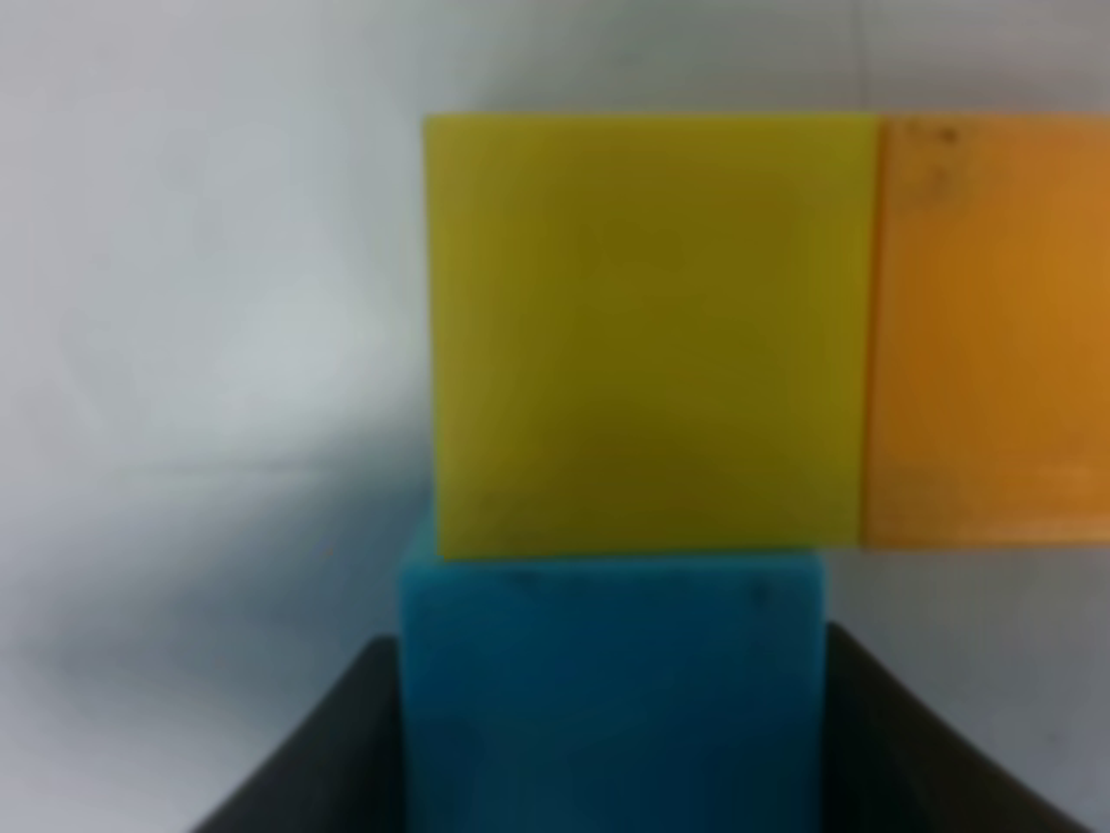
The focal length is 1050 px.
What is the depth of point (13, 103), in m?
0.123
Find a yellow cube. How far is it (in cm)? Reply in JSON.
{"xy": [646, 332], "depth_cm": 9.5}
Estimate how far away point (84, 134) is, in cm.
12.4
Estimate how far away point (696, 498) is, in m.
0.097
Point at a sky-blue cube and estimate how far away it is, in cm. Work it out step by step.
Location: (611, 686)
Edges: (403, 689), (822, 689)
Apparent size = 822 - 403 = 419 px
Actual size ≈ 3.9 cm
Depth = focal length * actual size / apparent size = 1050 * 3.9 / 419 = 9.8 cm
